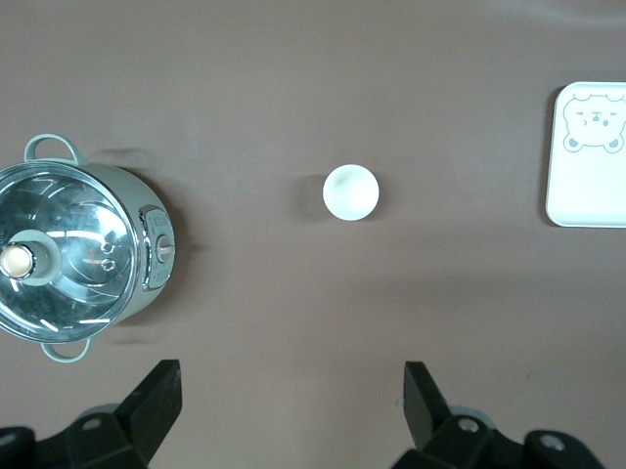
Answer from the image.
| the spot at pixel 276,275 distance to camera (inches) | 24.7 |
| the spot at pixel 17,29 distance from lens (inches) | 23.3 |
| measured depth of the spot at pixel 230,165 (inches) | 23.9 |
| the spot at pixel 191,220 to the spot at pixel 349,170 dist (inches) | 10.8 |
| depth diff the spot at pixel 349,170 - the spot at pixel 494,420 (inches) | -4.4 |
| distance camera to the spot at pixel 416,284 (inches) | 24.5 |
